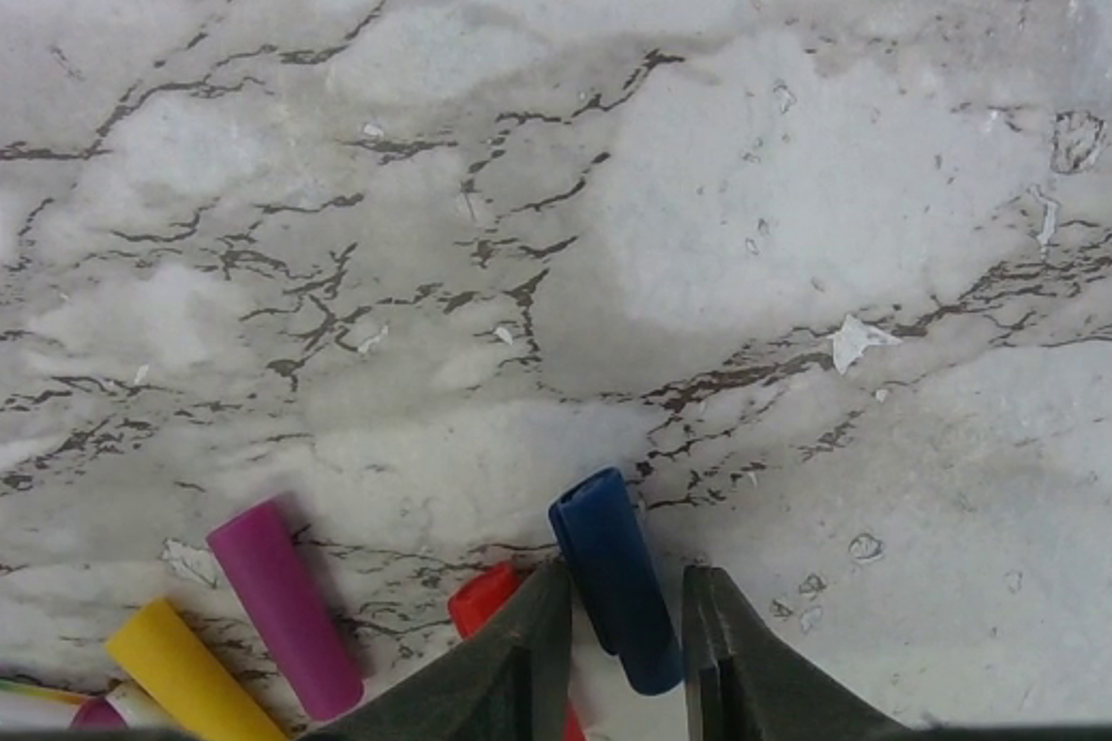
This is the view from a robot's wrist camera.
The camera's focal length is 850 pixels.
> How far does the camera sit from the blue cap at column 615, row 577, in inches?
5.6 inches
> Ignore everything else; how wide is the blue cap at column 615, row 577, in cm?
1.4 centimeters
